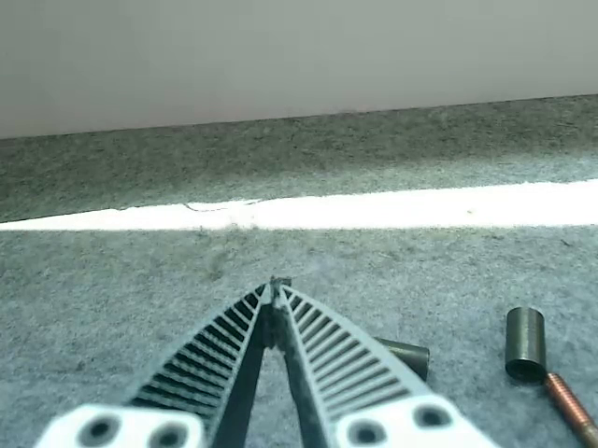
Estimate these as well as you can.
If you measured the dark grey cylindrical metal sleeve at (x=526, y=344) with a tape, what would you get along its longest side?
3.7 cm

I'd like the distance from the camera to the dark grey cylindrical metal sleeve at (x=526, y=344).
20.7 cm

